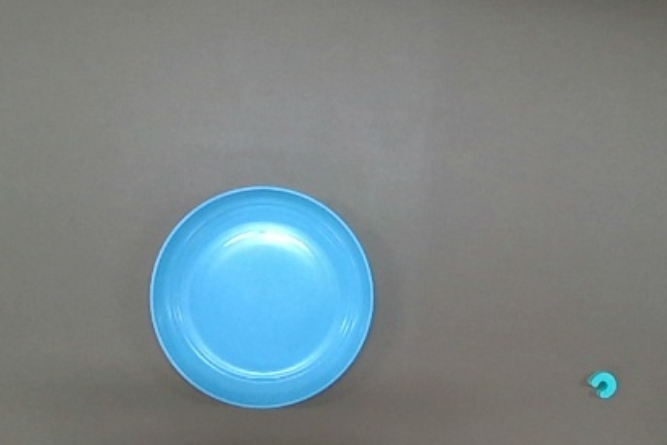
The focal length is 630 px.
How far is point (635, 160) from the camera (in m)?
0.60
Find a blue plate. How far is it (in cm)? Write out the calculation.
Location: (261, 281)
Edges: (150, 297), (372, 297)
Apparent size = 372 - 150 = 222 px
True size ≈ 19.8 cm
Depth = focal length * true size / apparent size = 630 * 19.8 / 222 = 56.2 cm
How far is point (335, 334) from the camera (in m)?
0.58
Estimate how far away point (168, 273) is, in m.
0.56
